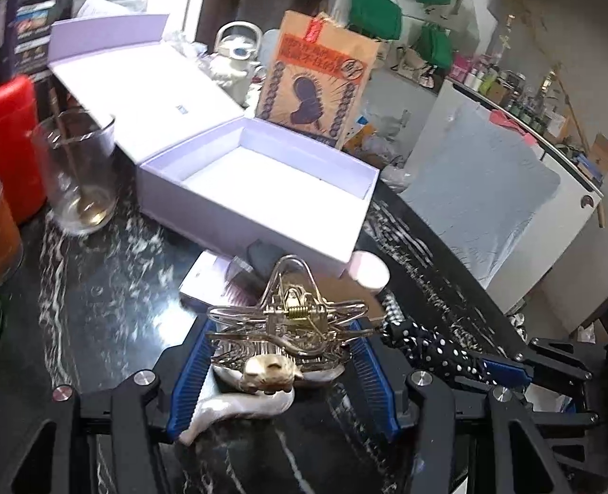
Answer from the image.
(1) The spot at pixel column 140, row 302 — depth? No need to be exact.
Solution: 21 cm
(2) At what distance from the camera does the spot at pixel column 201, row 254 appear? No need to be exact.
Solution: 25 cm
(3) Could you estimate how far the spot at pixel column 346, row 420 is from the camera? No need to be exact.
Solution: 19 cm
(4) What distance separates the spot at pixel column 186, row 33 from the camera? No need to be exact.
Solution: 79 cm
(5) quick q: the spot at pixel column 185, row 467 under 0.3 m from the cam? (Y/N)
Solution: Y
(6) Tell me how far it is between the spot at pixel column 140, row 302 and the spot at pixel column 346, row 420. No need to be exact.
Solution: 19 cm
